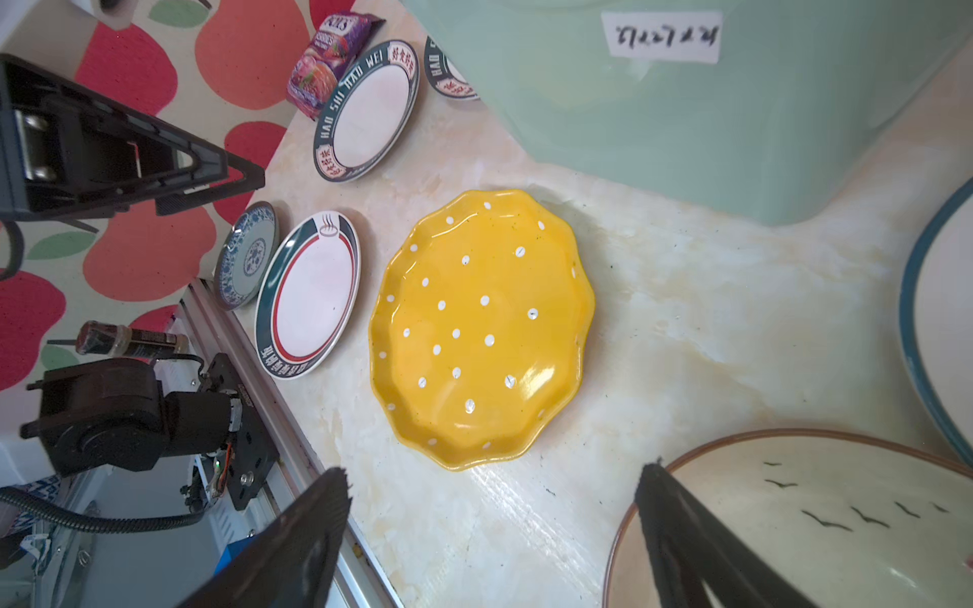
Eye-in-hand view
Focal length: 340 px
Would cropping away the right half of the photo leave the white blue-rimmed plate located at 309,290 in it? yes
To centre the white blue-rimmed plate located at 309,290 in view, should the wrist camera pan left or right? left
